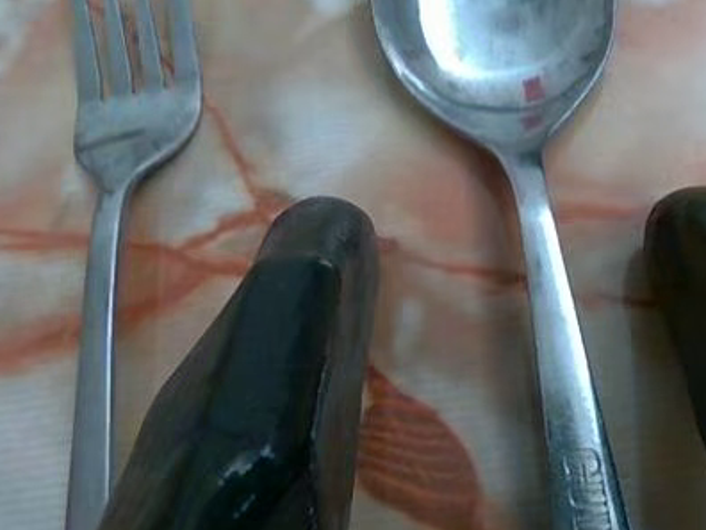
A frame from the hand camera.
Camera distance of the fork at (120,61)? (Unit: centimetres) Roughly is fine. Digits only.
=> 14
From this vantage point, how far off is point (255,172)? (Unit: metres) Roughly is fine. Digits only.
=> 0.12
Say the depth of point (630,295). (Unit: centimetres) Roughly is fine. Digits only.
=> 10
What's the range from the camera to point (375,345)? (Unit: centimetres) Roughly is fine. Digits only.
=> 11
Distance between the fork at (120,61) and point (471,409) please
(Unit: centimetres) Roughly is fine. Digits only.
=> 9
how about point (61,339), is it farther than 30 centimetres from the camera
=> No.
